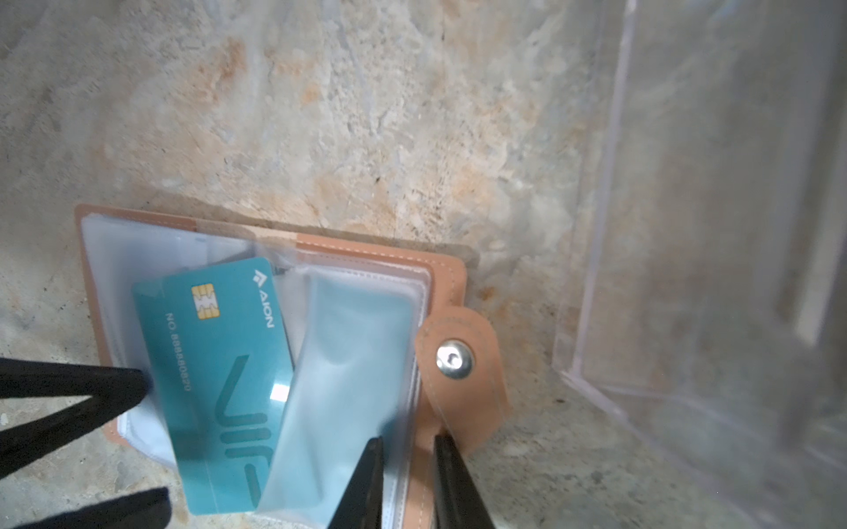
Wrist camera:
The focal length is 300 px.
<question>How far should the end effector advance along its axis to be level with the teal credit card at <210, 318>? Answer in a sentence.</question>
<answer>For the fingertips to be even with the teal credit card at <210, 318>, the arm must advance 3.3cm.</answer>
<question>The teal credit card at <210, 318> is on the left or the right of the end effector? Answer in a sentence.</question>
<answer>Relative to my fingers, the teal credit card at <210, 318> is on my left.</answer>
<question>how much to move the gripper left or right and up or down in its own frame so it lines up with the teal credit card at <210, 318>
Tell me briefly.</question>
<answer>It's 7.8cm left and 2.5cm up in the gripper's frame.</answer>
